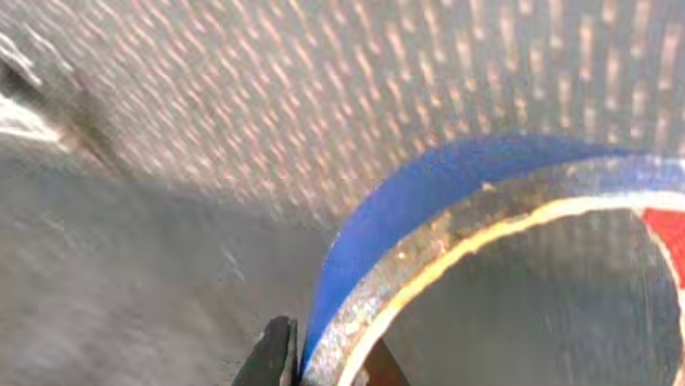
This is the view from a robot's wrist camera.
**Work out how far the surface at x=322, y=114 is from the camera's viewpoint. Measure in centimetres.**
~26 centimetres.

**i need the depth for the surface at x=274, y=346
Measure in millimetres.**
~85 millimetres.

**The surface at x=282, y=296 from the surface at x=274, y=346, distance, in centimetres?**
~24 centimetres.

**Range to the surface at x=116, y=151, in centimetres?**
~34 centimetres.

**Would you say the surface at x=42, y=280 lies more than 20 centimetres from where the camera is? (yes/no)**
Yes.

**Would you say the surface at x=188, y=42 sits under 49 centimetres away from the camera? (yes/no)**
Yes.

